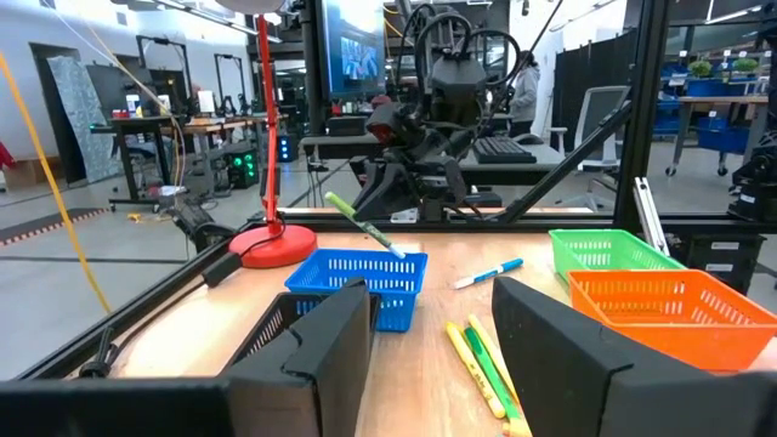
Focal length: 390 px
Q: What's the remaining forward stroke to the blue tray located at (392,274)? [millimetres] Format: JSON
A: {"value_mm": 368}
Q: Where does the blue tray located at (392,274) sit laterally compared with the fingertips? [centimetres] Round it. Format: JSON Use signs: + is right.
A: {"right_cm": -1}
